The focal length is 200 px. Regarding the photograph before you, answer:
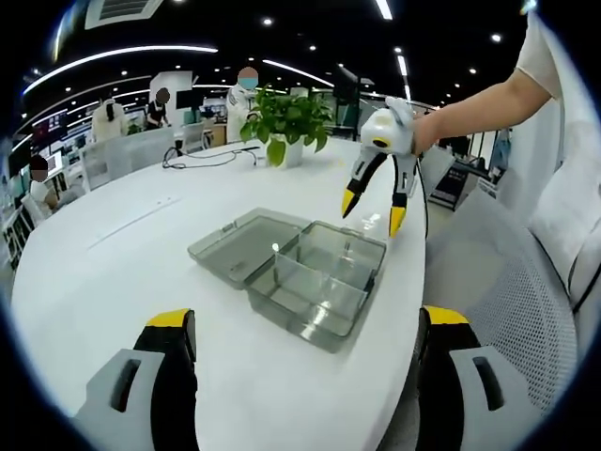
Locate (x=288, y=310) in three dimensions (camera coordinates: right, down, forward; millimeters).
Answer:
(-15, 78, 167)

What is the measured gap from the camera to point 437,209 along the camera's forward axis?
2.363m

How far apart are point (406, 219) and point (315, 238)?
10.32 inches

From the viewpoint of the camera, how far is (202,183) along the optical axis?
54.5cm

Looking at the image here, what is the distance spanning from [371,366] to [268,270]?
0.159 meters

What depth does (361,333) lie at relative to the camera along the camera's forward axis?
19.2cm

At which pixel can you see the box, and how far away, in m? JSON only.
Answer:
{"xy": [300, 278], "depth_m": 0.226}

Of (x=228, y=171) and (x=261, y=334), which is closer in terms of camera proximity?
(x=261, y=334)

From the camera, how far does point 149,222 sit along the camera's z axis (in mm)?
342

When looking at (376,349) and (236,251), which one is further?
(236,251)

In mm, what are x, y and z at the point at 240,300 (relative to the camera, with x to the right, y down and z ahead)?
(-78, 92, 220)

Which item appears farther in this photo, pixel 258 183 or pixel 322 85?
pixel 322 85

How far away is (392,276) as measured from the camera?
27.2 centimetres

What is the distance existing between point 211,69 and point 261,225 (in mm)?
5871

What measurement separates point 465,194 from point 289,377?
3.118 meters

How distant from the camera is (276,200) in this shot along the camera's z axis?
0.465 meters

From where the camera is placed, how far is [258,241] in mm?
283

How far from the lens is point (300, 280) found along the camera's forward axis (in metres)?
0.231
